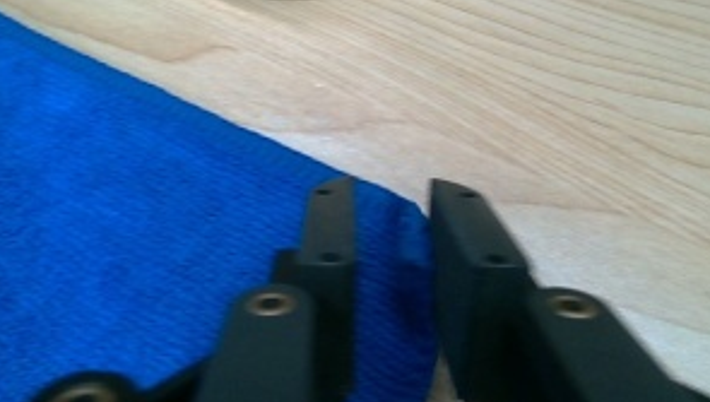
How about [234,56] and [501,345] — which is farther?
[234,56]

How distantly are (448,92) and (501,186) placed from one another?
3.0 cm

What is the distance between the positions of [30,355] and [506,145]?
0.114m

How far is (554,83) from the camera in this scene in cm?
13.8

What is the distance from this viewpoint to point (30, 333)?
105 mm

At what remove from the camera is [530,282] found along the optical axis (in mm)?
72

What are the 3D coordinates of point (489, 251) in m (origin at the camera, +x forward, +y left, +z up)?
(0.075, -0.019, -0.007)

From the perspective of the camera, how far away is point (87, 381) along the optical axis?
5.9 cm

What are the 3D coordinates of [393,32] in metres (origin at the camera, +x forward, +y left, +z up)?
(0.148, -0.011, 0.048)

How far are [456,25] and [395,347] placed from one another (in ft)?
0.326

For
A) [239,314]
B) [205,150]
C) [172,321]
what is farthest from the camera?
[205,150]

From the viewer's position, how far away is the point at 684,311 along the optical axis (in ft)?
0.352

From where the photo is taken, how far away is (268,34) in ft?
0.485

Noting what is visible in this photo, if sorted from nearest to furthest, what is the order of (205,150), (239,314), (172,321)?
(239,314) → (172,321) → (205,150)

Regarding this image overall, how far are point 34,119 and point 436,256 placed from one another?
0.358ft

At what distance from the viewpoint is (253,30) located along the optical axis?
0.489 feet

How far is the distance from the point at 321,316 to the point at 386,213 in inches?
1.31

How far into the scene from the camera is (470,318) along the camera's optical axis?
7.3 cm

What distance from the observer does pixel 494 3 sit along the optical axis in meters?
0.154

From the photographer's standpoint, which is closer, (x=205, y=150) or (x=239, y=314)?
(x=239, y=314)

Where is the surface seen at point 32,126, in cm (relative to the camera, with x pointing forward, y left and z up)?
(13.1, 8.2, 1.9)

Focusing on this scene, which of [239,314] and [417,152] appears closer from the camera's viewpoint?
[239,314]

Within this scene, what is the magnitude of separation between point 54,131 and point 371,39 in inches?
3.40
